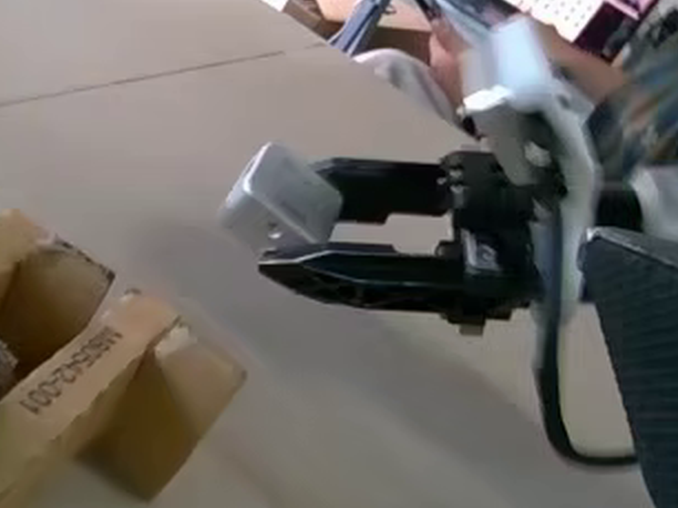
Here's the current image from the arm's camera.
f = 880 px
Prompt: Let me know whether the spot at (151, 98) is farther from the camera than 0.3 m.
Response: Yes

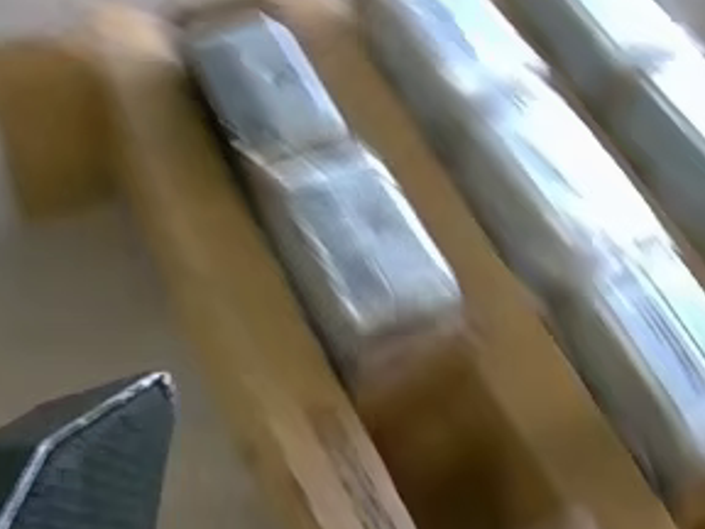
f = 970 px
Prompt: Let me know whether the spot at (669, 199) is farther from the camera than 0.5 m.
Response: No

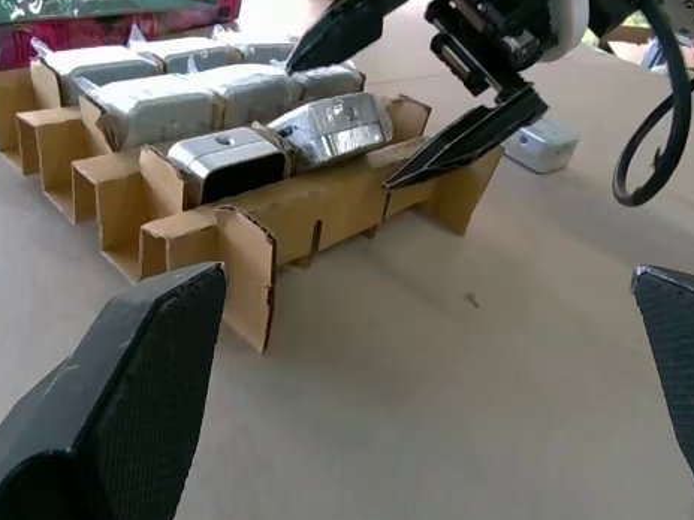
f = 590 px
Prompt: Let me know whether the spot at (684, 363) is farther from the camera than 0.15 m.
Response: No

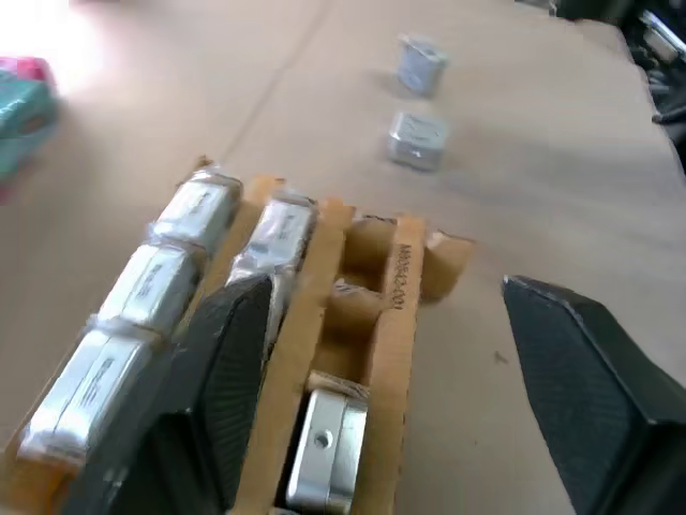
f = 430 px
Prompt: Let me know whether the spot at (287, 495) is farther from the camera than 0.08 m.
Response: Yes

